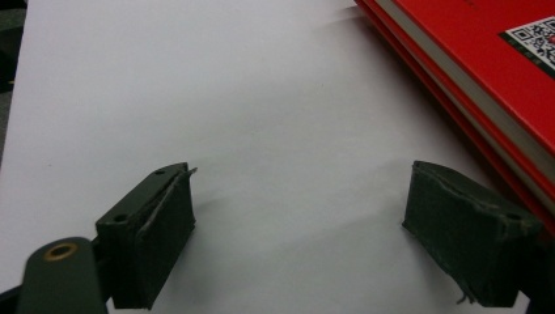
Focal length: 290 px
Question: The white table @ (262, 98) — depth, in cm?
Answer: 12.9 centimeters

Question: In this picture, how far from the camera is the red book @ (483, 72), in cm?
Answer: 9.2 centimeters

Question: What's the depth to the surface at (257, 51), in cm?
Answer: 14.3 centimeters

